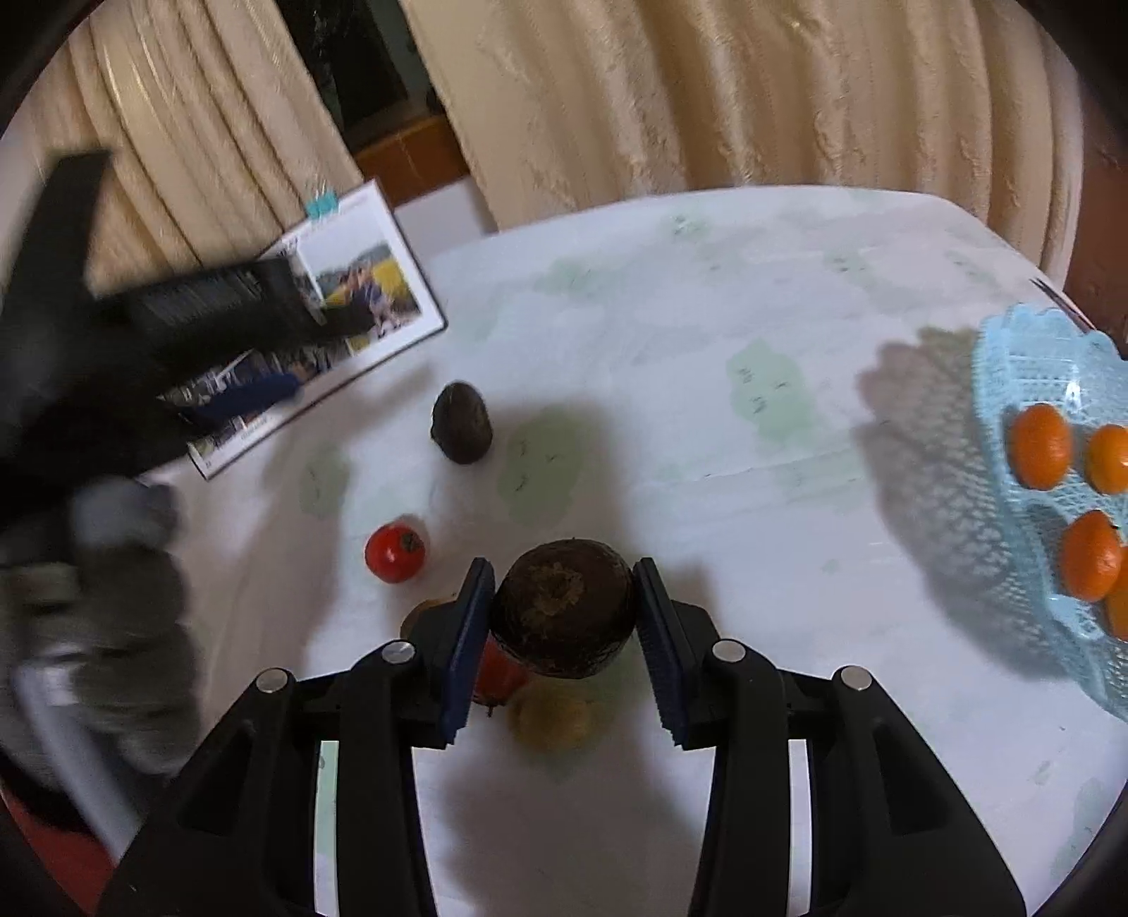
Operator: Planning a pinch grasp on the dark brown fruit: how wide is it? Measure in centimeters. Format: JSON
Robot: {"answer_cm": 3.7}
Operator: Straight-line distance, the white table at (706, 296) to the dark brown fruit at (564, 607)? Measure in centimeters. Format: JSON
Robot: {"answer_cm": 23.8}
